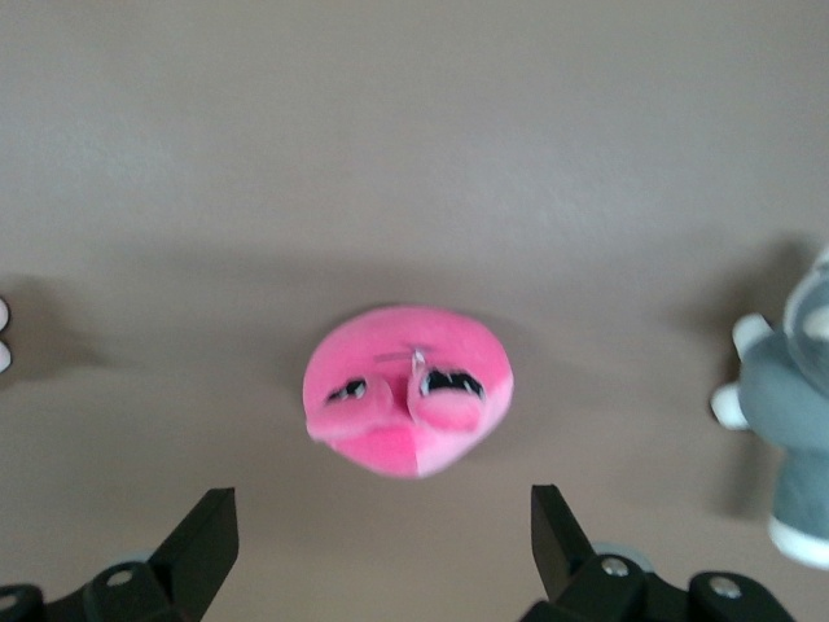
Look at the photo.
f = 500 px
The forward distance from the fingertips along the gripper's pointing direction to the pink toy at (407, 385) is 203 mm.
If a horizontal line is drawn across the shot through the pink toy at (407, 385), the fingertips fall below it.
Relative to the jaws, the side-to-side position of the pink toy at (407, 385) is 5 mm to the right.
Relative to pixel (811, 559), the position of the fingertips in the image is higher.
